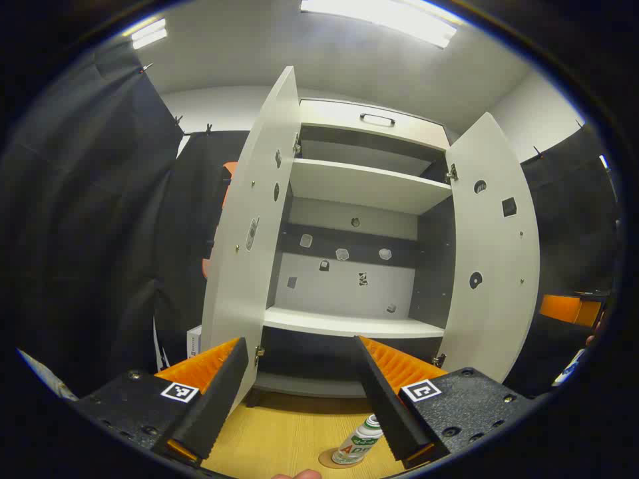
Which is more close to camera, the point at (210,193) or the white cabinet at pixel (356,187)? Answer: the white cabinet at pixel (356,187)
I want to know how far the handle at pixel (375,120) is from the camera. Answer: 55.4 cm
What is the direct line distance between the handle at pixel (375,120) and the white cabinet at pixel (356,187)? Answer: 26.3 cm
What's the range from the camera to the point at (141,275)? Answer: 70.5 cm
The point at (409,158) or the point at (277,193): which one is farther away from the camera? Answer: the point at (409,158)
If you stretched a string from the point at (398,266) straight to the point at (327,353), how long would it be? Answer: 43.3 cm
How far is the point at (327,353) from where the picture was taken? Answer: 62.7 cm
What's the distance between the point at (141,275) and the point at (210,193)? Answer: 58.5 cm
